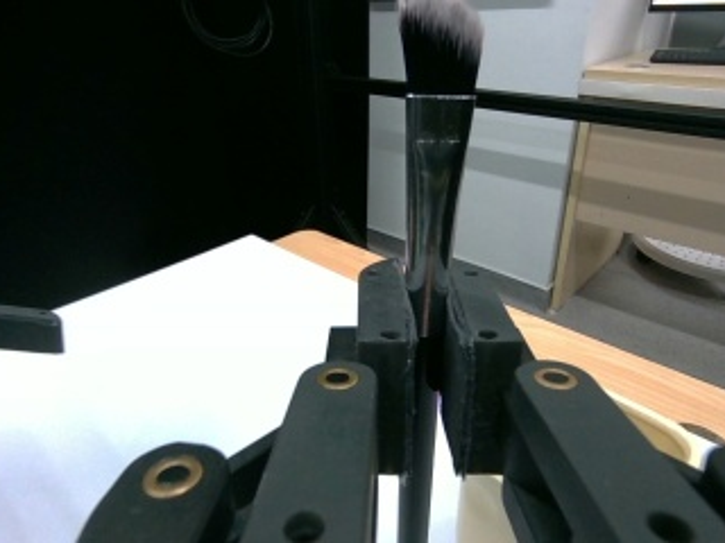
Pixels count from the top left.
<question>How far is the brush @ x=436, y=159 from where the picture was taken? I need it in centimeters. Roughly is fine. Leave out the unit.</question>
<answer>8</answer>
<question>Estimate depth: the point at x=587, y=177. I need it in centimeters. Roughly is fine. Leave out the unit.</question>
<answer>137</answer>
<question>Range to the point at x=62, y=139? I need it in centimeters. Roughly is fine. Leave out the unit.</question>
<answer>119</answer>
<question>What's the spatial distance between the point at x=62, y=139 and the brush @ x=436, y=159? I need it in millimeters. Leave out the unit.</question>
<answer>1358</answer>
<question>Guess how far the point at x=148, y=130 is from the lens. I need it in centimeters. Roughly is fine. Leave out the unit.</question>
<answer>133</answer>
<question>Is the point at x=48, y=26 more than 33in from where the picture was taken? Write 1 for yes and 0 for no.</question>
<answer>1</answer>
